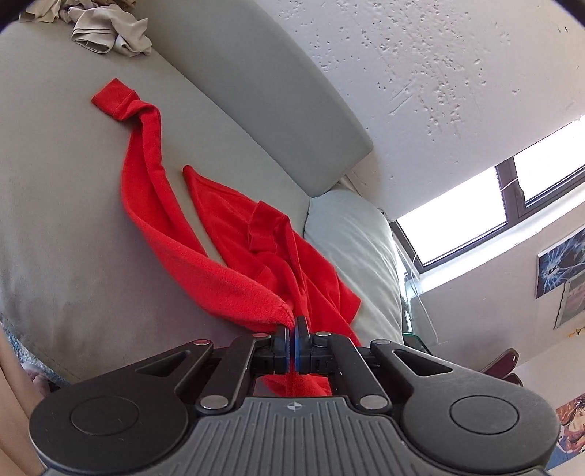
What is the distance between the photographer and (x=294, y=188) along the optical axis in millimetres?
692

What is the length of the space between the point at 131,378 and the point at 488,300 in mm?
1791

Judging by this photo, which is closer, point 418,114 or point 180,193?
point 180,193

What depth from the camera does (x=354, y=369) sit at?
0.08 metres

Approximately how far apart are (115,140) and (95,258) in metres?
0.17

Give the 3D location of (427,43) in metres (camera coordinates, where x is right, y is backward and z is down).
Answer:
(0.407, -0.568, -0.660)

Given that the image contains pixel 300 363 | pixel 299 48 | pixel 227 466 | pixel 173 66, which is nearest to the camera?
pixel 227 466

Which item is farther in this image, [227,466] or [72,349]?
[72,349]

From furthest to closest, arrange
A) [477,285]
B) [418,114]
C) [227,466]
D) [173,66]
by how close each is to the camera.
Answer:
[477,285], [418,114], [173,66], [227,466]

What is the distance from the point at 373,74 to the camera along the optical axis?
673 millimetres

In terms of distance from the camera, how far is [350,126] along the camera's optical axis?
2.285 feet

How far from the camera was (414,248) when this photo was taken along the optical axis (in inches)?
50.76

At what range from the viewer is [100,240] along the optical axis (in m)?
0.20

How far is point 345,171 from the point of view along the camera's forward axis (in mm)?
757

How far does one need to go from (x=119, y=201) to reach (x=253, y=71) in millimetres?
527

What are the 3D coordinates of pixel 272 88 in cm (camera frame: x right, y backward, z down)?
(-6.1, -59.2, -43.0)

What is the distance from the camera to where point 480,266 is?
114.9 cm

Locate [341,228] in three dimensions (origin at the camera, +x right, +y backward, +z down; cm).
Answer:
(11.4, -67.0, -7.2)

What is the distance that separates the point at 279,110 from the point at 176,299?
57.2 cm

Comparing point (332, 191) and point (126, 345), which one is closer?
point (126, 345)

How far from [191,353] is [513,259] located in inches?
61.60

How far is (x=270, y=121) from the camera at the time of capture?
2.077 feet

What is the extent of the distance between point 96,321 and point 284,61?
695 millimetres
